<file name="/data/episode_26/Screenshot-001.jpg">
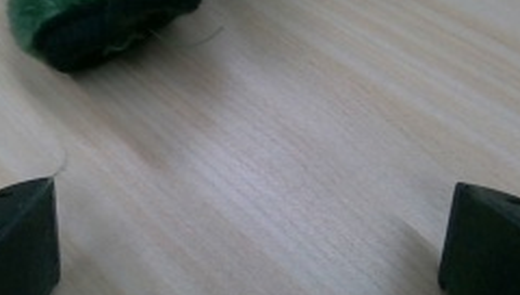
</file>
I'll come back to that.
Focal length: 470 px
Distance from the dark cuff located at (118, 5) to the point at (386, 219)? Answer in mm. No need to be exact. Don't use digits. Seventy-nine millimetres
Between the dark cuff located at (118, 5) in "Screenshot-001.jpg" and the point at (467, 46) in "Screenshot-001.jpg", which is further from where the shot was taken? The point at (467, 46) in "Screenshot-001.jpg"
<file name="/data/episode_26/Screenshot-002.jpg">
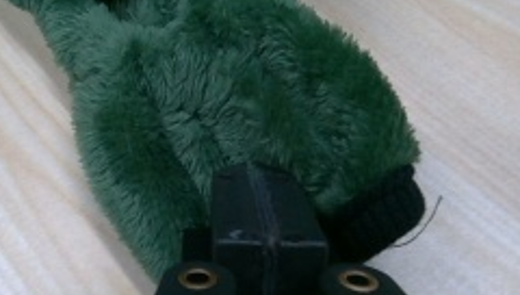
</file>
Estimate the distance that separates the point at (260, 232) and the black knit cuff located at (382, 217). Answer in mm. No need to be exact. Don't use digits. Twenty-five millimetres
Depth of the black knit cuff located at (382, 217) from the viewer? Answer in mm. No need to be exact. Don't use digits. Eighty-six millimetres
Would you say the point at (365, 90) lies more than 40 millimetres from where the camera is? Yes
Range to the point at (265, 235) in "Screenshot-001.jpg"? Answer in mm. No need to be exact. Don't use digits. One hundred seven millimetres
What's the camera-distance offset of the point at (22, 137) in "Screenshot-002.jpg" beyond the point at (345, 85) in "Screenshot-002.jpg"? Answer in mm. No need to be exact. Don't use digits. Thirty-six millimetres
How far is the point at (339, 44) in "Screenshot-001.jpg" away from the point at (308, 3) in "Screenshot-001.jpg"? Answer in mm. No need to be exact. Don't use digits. Seventeen millimetres
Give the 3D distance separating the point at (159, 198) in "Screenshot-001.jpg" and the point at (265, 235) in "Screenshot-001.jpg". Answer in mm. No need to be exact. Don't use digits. Twenty-six millimetres
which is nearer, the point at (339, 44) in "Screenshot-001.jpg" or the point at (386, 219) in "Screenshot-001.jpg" The point at (386, 219) in "Screenshot-001.jpg"
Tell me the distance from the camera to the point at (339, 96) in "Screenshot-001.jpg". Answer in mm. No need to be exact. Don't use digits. One hundred twenty-seven millimetres
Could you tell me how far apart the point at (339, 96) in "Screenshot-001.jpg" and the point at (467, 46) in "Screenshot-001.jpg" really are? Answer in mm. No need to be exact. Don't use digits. Forty-one millimetres
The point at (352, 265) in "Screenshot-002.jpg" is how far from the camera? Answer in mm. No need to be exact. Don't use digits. Seventy-three millimetres
